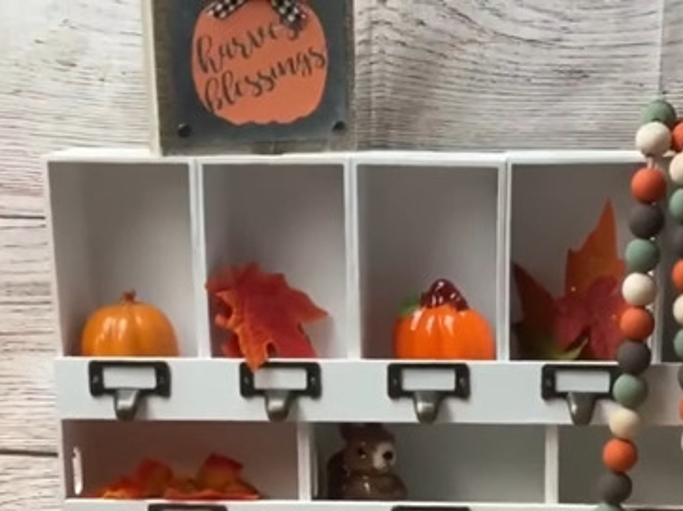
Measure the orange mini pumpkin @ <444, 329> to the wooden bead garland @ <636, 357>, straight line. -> 0.11 m
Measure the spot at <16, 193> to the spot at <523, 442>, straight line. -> 0.34 m
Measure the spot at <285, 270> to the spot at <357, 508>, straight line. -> 0.15 m
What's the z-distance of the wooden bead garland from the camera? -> 1.15 m
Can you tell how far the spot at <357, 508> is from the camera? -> 1.20 m
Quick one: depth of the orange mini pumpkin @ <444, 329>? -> 1.19 m
